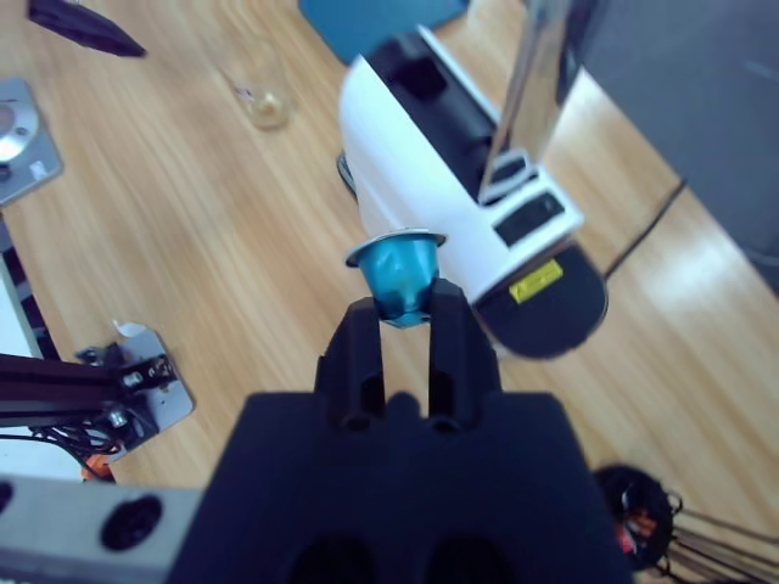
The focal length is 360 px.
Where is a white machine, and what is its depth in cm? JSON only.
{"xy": [426, 146], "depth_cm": 24.9}
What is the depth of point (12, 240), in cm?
43.9
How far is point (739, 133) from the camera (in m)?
1.469
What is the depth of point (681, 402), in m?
0.434
